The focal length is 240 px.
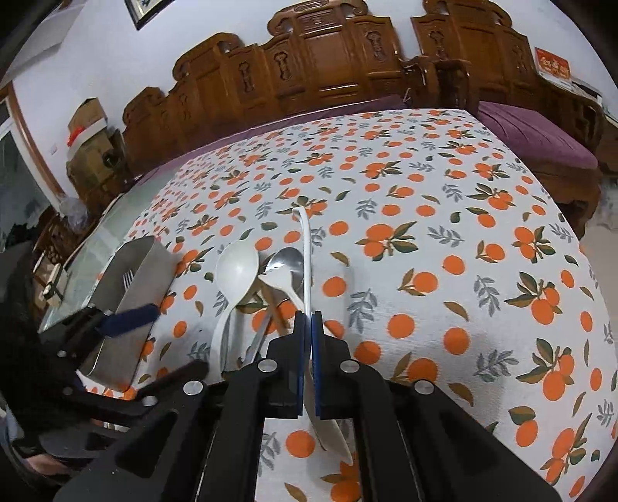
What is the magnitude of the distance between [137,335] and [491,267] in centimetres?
37.5

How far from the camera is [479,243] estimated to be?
0.608 feet

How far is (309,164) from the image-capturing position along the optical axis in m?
0.373

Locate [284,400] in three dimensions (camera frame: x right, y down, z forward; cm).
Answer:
(-0.8, 4.6, 6.9)

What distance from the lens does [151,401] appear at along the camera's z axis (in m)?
0.093

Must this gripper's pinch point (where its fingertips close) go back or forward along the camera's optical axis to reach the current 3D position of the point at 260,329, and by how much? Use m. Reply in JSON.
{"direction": "forward", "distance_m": 0.068}

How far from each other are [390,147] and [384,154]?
2.9 cm

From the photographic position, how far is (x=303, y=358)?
8.7 centimetres

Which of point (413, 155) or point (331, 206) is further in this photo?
point (413, 155)

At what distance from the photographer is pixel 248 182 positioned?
0.399 m

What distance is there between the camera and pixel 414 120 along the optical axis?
40.7cm

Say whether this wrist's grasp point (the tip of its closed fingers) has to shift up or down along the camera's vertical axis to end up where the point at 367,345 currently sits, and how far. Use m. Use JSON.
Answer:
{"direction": "down", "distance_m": 0.026}

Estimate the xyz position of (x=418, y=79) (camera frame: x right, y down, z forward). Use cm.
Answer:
(36.6, -59.4, 54.7)

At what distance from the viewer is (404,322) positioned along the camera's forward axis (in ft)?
0.544

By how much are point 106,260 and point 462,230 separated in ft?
2.300

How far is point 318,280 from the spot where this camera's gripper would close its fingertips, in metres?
0.090

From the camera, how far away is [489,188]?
22.4cm

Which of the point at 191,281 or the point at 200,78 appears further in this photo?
the point at 200,78

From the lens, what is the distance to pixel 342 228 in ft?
0.822

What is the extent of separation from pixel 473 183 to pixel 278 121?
1.079 meters

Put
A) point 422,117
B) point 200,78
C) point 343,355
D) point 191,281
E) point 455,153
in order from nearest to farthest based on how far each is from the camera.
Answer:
point 343,355 < point 191,281 < point 455,153 < point 422,117 < point 200,78

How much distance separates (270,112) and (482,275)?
4.220 feet

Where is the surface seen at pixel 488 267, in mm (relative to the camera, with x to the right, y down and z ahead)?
(161, 6, 167)

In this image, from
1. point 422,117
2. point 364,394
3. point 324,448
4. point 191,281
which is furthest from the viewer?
point 422,117

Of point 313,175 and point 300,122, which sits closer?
point 313,175

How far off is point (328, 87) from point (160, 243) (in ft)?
3.649

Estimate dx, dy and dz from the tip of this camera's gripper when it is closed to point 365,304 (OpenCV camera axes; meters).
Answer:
(0.046, -0.001, 0.057)
